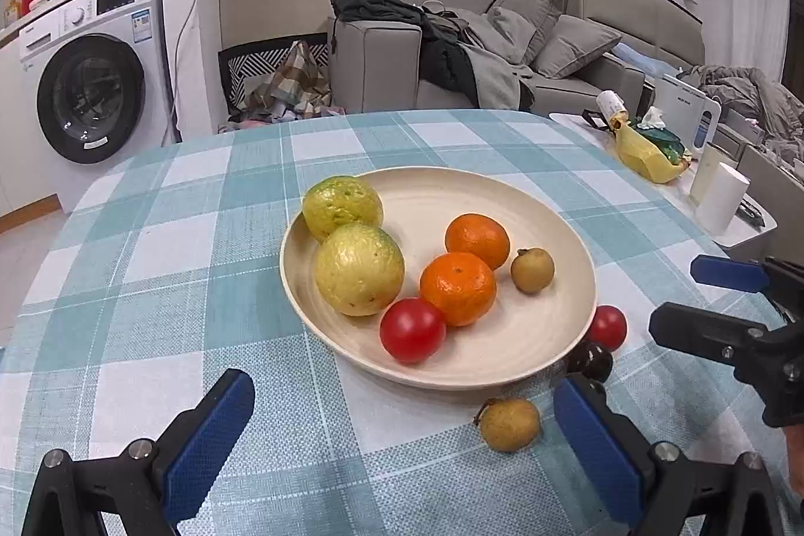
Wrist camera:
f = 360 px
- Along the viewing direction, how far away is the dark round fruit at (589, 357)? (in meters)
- around 0.188 m
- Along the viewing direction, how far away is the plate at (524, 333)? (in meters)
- around 0.221 m
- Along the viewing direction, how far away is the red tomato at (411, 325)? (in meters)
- around 0.188 m
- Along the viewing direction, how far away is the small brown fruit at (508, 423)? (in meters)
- around 0.156 m
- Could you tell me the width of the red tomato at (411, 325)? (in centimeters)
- around 3.6 cm
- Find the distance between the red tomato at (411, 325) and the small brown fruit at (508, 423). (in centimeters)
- around 7.2 cm
